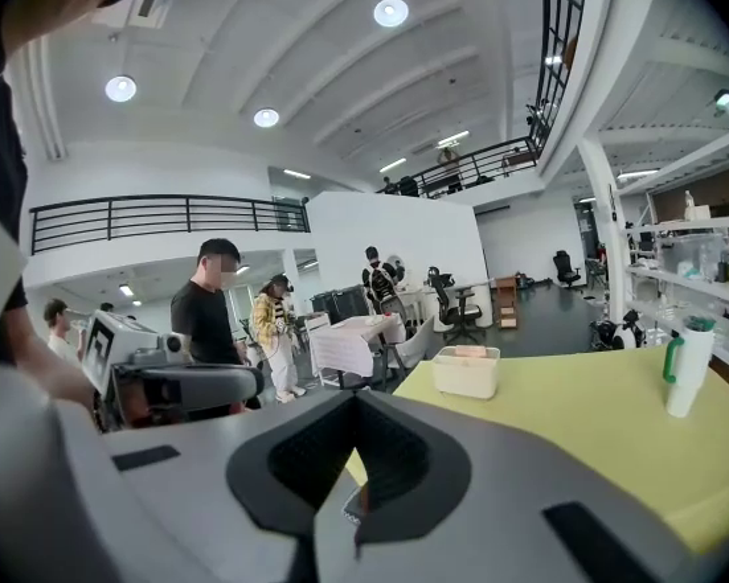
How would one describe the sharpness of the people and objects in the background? Somewhat soft and blurry.
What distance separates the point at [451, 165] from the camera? ~5.45 metres.
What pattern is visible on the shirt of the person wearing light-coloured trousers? The shirt appears to have a yellow and dark plaid pattern.
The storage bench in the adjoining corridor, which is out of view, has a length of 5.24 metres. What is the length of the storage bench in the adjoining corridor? 5.24 metres.
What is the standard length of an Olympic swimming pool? An Olympic swimming pool is 50 metres long.
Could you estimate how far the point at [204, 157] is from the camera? ~3.29 metres.
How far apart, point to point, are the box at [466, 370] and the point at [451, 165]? ~6.90 metres.
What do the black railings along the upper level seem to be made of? The black railings seem to be made of metal.
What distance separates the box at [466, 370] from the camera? ~0.58 metres.
